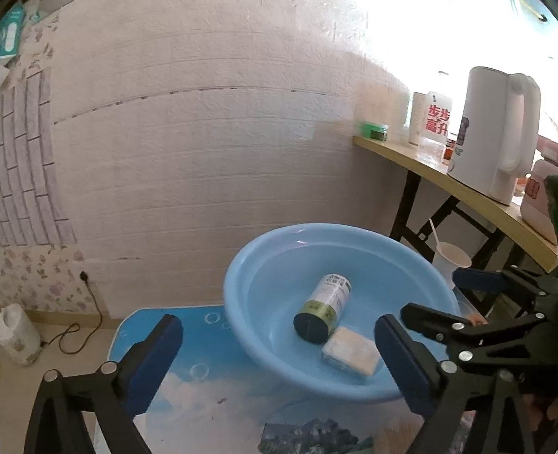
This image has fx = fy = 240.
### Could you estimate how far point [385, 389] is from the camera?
12.1cm.

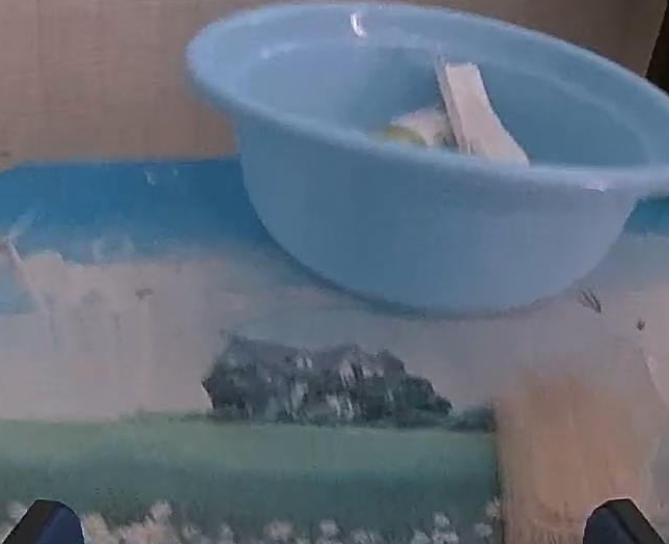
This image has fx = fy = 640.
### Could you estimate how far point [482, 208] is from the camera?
21.8cm.

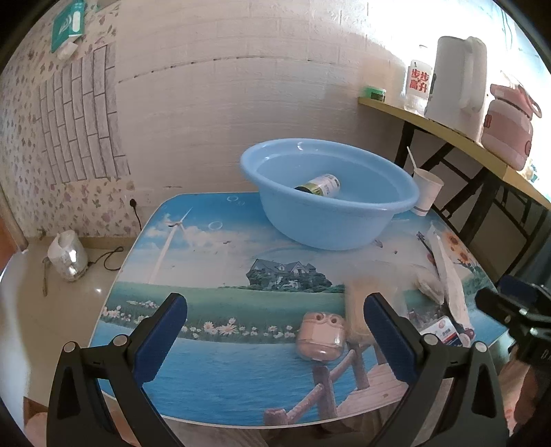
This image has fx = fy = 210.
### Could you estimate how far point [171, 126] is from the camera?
61.2cm.

